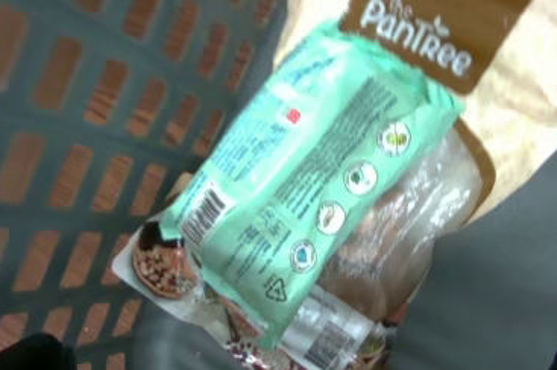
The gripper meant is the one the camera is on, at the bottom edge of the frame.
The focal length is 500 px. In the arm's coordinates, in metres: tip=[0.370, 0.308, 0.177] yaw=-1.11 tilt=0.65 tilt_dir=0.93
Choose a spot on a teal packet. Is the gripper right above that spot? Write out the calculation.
Teal packet: at (349, 112)
Going straight down, the gripper lands at: (392, 300)
Gap right in the image ≈ -0.011 m
Gap up in the image ≈ 0.075 m
Image right, in the arm's axes = (cos(yaw), sin(yaw)) = (cos(-1.11), sin(-1.11)) = (0.445, -0.896)
Image up, in the arm's axes = (-sin(yaw), cos(yaw)) = (0.896, 0.445)
Move = gap right × image right + gap up × image up = -0.011 × (0.445, -0.896) + 0.075 × (0.896, 0.445) = (0.062, 0.043) m
New position = tip + move = (0.370, 0.308) + (0.062, 0.043) = (0.432, 0.351) m
Distance to move = √(0.062² + 0.043²) = 0.075 m
Lined up (within 0.02 m)? 0.075 ≥ 0.02, so no
